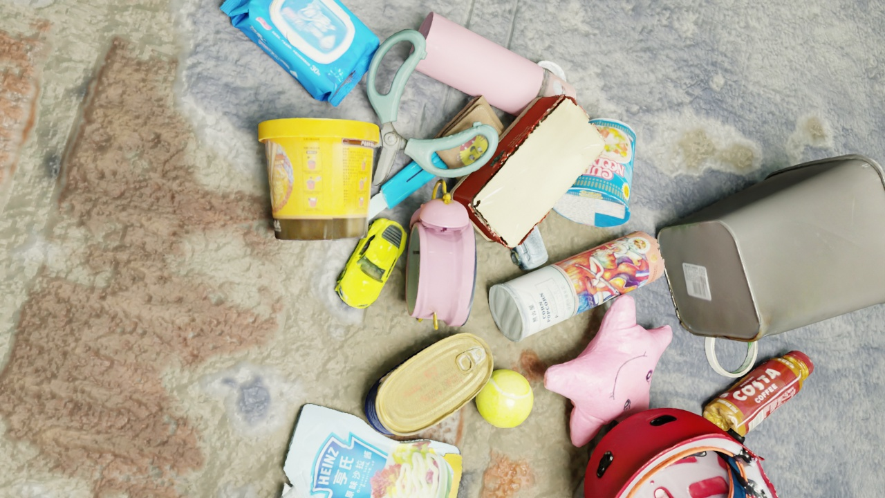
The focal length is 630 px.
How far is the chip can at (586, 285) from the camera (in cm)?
76.8
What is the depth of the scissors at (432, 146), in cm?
68.3
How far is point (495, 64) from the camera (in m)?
0.713
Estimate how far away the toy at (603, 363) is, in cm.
77.9
